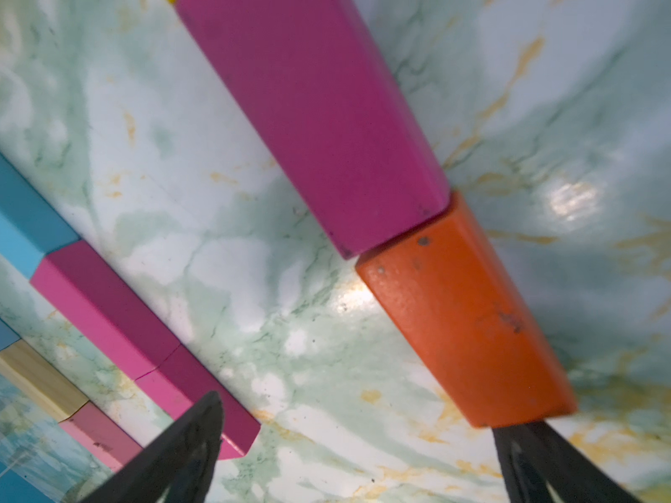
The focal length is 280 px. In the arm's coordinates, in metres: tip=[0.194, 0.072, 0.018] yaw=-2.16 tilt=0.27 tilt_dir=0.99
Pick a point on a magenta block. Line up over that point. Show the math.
Magenta block: at (295, 58)
Going straight down, the gripper lands at: (363, 369)
Gap right in the picture ≈ -0.011 m
Gap up in the picture ≈ 0.094 m
Picture right, in the arm's axes = (cos(yaw), sin(yaw)) = (cos(-2.16), sin(-2.16)) = (-0.556, -0.831)
Picture up, in the arm's axes = (-sin(yaw), cos(yaw)) = (0.831, -0.556)
Move = gap right × picture right + gap up × picture up = -0.011 × (-0.556, -0.831) + 0.094 × (0.831, -0.556) = (0.084, -0.043) m
Goal = tip + move = (0.194, 0.072) + (0.084, -0.043) = (0.278, 0.029) m
Length of the move = √(0.084² + (-0.043)²) = 0.094 m
Lined up to begin with (within 0.02 m)? 0.094 ≥ 0.02, so no
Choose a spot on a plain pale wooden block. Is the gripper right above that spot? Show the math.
Plain pale wooden block: at (18, 362)
Going straight down, the gripper lands at: (363, 369)
Gap right in the picture ≈ -0.235 m
Gap up in the picture ≈ -0.062 m (measured parallel to the ground, though from here the point appears above the landing spot)
Picture right, in the arm's axes = (cos(yaw), sin(yaw)) = (cos(-2.16), sin(-2.16)) = (-0.556, -0.831)
Picture up, in the arm's axes = (-sin(yaw), cos(yaw)) = (0.831, -0.556)
Move = gap right × picture right + gap up × picture up = -0.235 × (-0.556, -0.831) + (-0.062) × (0.831, -0.556) = (0.079, 0.230) m
Goal = tip + move = (0.194, 0.072) + (0.079, 0.230) = (0.273, 0.302) m
Length of the move = √(0.079² + 0.230²) = 0.243 m
Lined up (within 0.02 m)? 0.243 ≥ 0.02, so no
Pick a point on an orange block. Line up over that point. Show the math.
Orange block: at (440, 283)
Going straight down, the gripper lands at: (363, 369)
Gap right in the picture ≈ 0.021 m
Gap up in the picture ≈ 0.053 m
Picture right, in the arm's axes = (cos(yaw), sin(yaw)) = (cos(-2.16), sin(-2.16)) = (-0.556, -0.831)
Picture up, in the arm's axes = (-sin(yaw), cos(yaw)) = (0.831, -0.556)
Move = gap right × picture right + gap up × picture up = 0.021 × (-0.556, -0.831) + 0.053 × (0.831, -0.556) = (0.032, -0.047) m
Goal = tip + move = (0.194, 0.072) + (0.032, -0.047) = (0.226, 0.025) m
Length of the move = √(0.032² + (-0.047)²) = 0.057 m
Lined up to begin with (within 0.02 m)? 0.057 ≥ 0.02, so no
